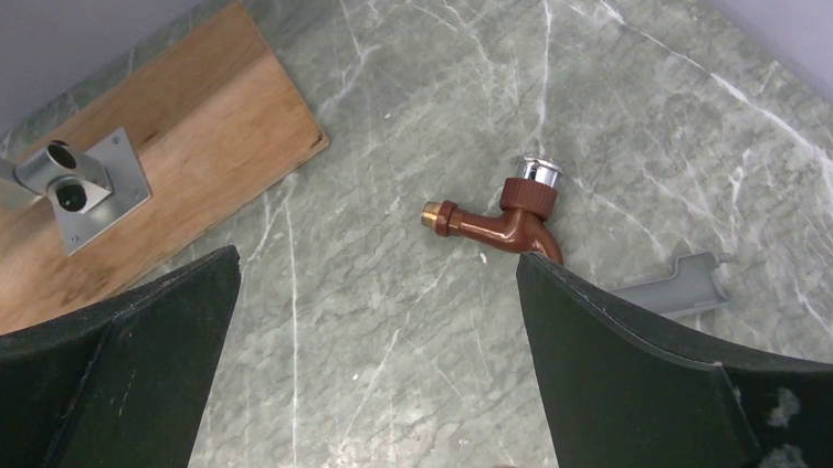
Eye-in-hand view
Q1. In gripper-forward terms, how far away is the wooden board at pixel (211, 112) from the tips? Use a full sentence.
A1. Moving straight along its axis, the tool tip reaches the level of the wooden board at pixel (211, 112) after 286 millimetres.

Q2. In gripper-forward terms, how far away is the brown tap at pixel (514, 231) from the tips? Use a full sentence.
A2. Moving straight along its axis, the tool tip reaches the level of the brown tap at pixel (514, 231) after 119 millimetres.

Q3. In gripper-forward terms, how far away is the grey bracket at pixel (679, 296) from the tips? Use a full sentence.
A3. Moving straight along its axis, the tool tip reaches the level of the grey bracket at pixel (679, 296) after 71 millimetres.

